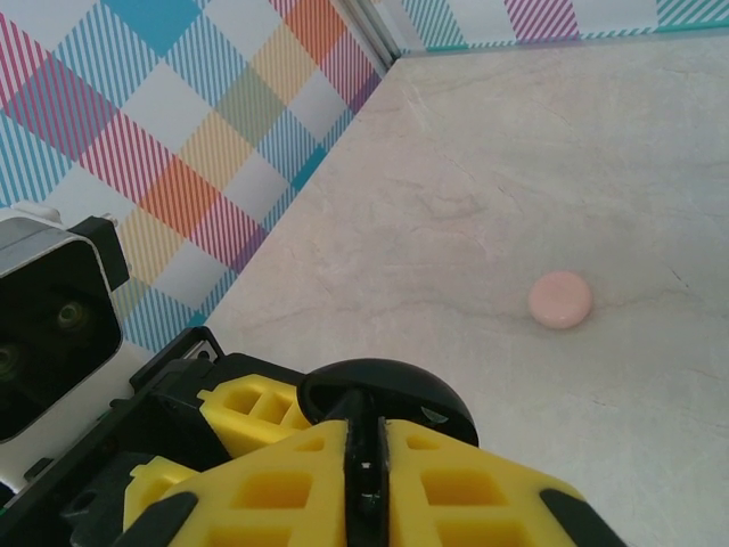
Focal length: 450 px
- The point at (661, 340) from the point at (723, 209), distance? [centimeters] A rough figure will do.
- 12 centimetres
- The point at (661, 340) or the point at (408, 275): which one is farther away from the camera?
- the point at (408, 275)
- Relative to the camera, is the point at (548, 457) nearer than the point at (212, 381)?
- no
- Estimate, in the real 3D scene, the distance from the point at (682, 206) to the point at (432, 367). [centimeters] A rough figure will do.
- 25 centimetres
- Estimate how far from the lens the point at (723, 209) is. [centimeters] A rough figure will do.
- 34 centimetres
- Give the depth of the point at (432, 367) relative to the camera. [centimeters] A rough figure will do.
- 42 centimetres
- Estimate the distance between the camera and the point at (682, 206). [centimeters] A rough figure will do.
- 36 centimetres
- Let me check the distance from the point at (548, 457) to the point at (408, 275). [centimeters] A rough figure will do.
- 23 centimetres
